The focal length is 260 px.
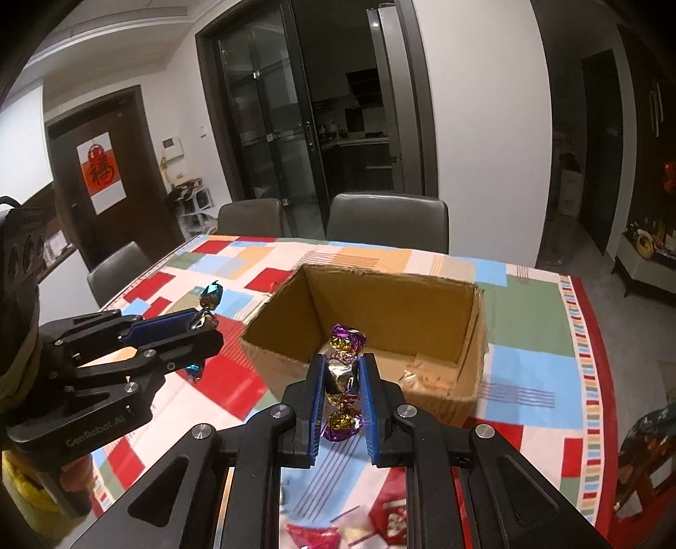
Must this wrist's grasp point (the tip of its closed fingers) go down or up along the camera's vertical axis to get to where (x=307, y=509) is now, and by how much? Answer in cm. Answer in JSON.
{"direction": "down", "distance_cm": 21.9}

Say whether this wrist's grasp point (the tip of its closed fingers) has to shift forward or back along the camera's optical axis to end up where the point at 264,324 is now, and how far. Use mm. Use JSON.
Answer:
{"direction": "forward", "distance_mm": 165}

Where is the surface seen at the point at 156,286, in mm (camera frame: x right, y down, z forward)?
(-647, -14, 746)

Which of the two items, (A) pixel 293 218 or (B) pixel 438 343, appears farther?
(A) pixel 293 218

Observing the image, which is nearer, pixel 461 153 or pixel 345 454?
pixel 345 454

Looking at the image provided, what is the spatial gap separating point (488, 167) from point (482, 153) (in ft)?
0.230

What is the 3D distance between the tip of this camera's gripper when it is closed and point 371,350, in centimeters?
28.1

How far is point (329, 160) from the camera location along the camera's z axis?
320.2 cm

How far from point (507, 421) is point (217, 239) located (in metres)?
1.094

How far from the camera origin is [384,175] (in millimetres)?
3203

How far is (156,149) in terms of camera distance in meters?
1.595

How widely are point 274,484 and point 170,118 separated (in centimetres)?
265.6

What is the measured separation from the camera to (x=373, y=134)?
10.427ft

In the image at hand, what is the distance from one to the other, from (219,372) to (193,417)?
0.330ft

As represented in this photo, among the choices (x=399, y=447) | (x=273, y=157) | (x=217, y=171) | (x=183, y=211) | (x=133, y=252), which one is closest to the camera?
(x=399, y=447)

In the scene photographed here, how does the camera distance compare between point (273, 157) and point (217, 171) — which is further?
point (217, 171)

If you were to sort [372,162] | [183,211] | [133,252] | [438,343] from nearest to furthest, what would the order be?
[438,343], [133,252], [183,211], [372,162]

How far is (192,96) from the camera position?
139.5cm

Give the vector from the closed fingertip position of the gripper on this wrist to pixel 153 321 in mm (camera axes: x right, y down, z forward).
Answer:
(-122, -17, 6)

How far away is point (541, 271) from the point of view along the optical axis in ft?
1.599

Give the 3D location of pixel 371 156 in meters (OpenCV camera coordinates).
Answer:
(0.390, -1.782, 3.116)

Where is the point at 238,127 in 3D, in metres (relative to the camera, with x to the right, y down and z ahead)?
(-0.792, -1.249, 1.595)

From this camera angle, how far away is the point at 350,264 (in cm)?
63.0

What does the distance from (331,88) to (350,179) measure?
4.604ft

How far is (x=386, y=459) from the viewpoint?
66mm

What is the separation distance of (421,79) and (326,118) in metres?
3.007

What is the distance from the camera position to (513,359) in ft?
1.104
